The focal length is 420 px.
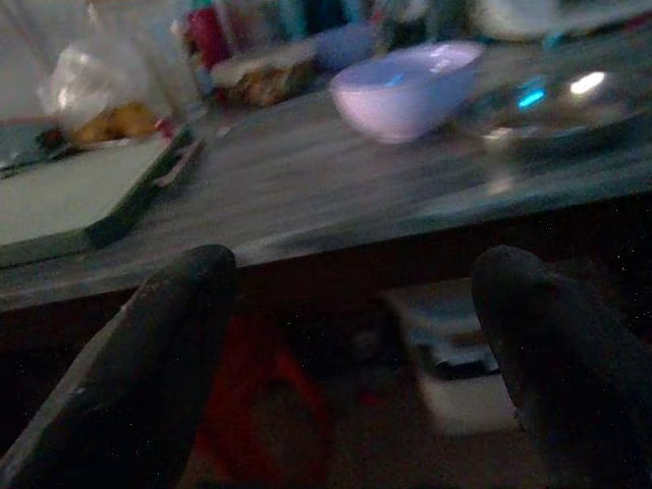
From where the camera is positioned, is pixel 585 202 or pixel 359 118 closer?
pixel 585 202

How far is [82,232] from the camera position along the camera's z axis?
1.135 ft

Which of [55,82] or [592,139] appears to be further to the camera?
[55,82]

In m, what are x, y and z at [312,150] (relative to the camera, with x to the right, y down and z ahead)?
(-0.020, -0.101, 0.442)

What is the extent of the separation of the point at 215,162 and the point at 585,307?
0.469 meters

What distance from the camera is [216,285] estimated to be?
8.5 centimetres

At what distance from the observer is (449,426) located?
2.867ft

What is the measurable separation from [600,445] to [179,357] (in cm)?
6.4

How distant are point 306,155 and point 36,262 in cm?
27.1

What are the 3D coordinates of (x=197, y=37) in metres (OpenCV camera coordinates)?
(-0.223, -0.346, 0.683)

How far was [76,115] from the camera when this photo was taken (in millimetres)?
576

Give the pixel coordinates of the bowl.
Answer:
[405,87]

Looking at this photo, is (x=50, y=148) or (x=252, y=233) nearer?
(x=252, y=233)

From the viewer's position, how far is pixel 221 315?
0.291ft

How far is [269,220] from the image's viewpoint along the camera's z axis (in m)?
0.332

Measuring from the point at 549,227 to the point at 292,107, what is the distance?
1.423 ft

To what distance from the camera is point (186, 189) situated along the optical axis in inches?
17.11

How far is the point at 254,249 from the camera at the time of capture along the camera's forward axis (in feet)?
0.996
